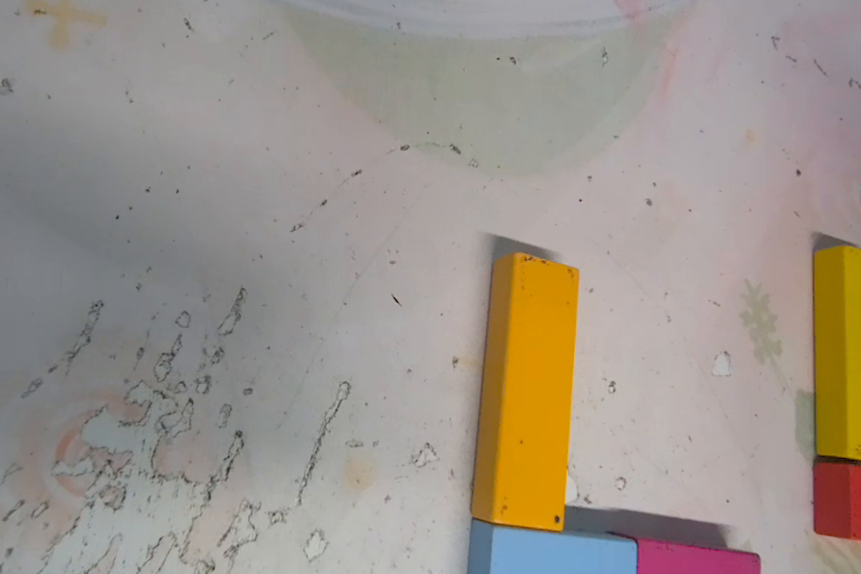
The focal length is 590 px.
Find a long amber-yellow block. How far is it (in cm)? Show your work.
Position in the image: (522, 393)
Opposite edges: (482, 387), (571, 394)
Apparent size = √((571 - 482)² + (394 - 387)²) = 89 px
Actual size ≈ 3.2 cm
Distance = focal length · actual size / apparent size = 590 · 3.2 / 89 = 21.2 cm
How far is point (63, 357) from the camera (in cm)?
17.7
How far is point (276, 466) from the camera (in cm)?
19.2
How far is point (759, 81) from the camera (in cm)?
28.1
